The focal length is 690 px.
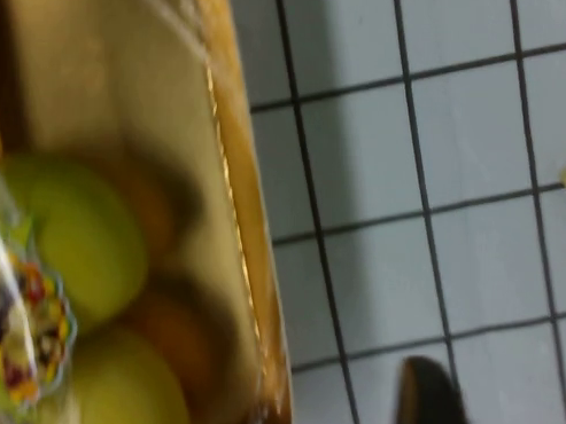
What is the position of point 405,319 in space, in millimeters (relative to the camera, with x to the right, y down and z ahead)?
(50, 44, 286)

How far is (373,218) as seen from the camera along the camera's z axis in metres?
0.278

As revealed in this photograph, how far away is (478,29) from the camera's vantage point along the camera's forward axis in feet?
0.899

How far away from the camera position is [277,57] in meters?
0.271

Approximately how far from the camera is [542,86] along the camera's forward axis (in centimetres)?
27.8

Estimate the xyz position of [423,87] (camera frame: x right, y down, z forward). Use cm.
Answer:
(5.4, -4.8, 27.2)

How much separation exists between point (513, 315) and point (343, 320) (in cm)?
6.9

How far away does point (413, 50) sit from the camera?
10.65 inches

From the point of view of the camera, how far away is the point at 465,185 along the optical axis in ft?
0.906

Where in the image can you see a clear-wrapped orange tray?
(246,162)

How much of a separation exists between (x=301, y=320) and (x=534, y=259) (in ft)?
0.318

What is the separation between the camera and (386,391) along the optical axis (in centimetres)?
29.2

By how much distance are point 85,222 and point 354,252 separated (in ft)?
0.360

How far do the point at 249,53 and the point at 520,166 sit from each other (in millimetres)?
116

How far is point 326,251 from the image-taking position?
28.2 cm
